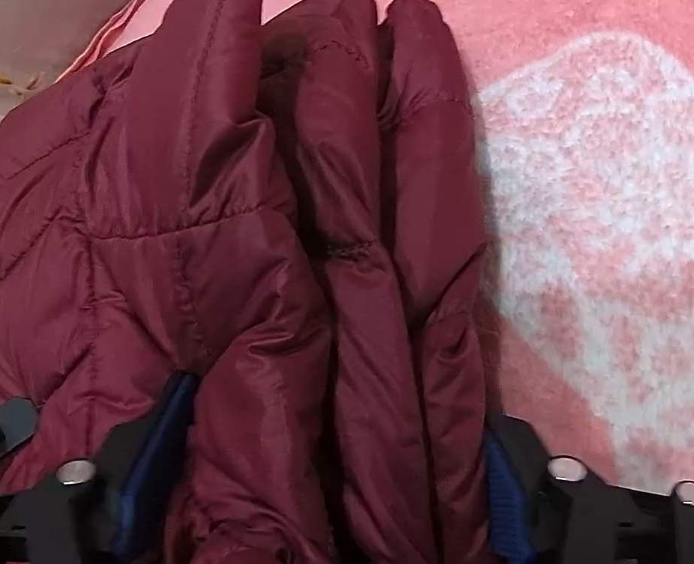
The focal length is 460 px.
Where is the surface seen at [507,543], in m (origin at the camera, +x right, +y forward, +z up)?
(0.031, 0.075, -0.050)

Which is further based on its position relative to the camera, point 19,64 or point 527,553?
point 19,64

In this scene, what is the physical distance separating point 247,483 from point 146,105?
0.105m

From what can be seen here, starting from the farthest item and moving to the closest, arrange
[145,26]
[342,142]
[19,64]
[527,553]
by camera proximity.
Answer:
[19,64]
[145,26]
[342,142]
[527,553]

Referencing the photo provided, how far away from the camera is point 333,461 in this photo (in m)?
0.099

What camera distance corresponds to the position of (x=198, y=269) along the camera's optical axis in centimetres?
10.9

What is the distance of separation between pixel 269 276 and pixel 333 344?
21 mm

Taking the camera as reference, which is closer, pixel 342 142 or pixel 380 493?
pixel 380 493

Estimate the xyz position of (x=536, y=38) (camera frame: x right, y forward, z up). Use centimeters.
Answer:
(7.1, 14.3, 8.8)

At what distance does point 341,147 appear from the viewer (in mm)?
113

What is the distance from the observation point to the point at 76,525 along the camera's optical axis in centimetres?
6.0

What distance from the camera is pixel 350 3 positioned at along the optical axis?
0.460ft

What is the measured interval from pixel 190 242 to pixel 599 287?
104 millimetres

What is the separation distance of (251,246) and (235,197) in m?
0.013

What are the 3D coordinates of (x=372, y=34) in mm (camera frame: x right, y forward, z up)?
(10, 139, 82)

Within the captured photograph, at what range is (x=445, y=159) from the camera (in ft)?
0.395

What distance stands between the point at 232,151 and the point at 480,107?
0.091 meters

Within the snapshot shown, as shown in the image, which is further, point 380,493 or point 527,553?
point 380,493

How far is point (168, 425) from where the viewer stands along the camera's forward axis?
94 millimetres

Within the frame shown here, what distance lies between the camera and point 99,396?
0.123 meters

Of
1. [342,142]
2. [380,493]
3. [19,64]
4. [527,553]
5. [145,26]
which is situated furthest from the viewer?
[19,64]

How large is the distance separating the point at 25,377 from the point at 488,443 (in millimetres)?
158

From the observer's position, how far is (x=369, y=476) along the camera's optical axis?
9.3cm
